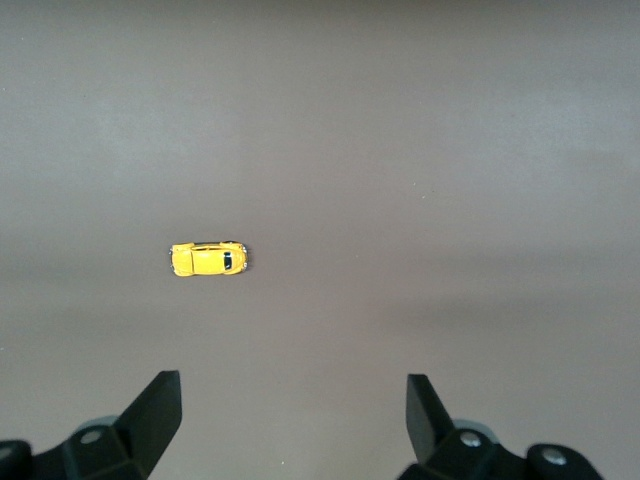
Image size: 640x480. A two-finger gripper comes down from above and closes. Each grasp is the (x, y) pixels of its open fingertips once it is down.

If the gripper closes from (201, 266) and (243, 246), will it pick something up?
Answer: No

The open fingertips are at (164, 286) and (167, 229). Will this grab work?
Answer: No

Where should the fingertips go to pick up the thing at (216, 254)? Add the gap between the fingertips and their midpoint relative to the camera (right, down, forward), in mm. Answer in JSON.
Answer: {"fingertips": [[207, 236], [212, 277]], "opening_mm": 61, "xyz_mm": [-164, 23, 560]}

